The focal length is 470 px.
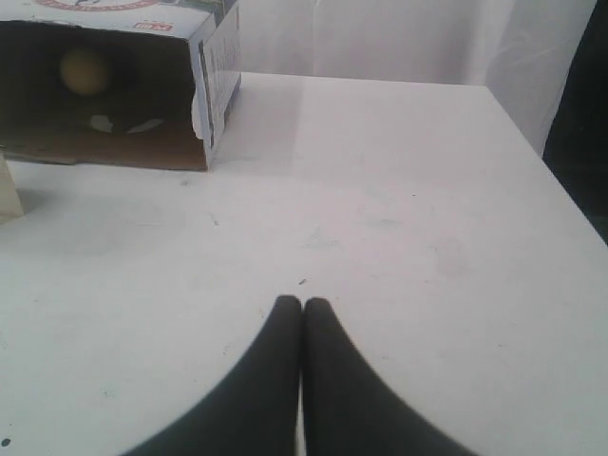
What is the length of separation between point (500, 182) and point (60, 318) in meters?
0.409

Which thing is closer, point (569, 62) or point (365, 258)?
point (365, 258)

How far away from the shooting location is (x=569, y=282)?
365 millimetres

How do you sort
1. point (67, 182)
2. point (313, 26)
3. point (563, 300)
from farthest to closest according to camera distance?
point (313, 26), point (67, 182), point (563, 300)

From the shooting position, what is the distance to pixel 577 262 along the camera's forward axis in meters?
0.385

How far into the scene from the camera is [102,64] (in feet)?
1.873

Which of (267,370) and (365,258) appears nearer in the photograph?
(267,370)

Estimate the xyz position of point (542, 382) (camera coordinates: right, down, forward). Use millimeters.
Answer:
(148, 107, 291)

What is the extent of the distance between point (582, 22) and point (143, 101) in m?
0.647

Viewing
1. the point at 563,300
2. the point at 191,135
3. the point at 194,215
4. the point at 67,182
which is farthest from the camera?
the point at 191,135

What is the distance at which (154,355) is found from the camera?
29.2 centimetres

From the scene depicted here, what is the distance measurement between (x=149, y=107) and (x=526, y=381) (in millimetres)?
485

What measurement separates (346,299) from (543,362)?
5.20 inches

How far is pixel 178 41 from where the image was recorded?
391 mm

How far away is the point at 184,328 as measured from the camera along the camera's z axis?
0.311 meters

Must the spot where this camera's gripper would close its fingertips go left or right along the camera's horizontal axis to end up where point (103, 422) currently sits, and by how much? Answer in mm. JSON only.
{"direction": "left", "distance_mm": 108}

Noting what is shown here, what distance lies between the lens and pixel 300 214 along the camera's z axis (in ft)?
1.370

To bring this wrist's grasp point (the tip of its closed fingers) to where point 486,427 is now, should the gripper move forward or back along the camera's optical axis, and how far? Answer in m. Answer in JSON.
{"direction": "forward", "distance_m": 0.145}

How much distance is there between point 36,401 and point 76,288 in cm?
8.7

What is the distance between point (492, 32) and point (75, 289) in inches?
26.98

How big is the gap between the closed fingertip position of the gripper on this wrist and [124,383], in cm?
20.0

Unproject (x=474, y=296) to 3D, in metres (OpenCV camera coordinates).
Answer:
(0.127, 0.065, 0.347)

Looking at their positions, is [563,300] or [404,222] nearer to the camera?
[563,300]

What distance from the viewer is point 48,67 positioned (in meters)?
0.556

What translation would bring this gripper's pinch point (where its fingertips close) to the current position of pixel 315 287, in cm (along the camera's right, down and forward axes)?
(1.0, 2.7, 22.6)

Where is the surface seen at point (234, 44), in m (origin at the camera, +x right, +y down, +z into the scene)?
(-0.082, -0.198, 0.568)

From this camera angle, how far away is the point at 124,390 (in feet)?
0.893
